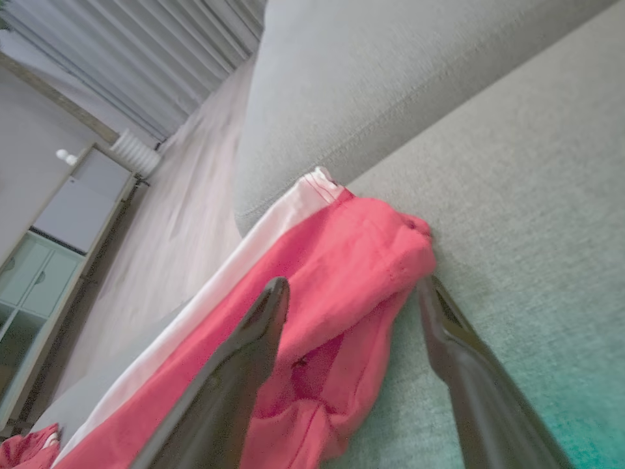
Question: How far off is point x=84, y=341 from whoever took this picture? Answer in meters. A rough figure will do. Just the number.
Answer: 1.79

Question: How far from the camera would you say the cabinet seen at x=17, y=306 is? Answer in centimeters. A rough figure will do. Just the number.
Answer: 173

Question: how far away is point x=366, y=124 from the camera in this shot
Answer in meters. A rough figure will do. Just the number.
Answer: 0.35

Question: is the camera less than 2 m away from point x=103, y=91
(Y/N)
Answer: N

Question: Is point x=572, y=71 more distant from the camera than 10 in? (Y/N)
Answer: N

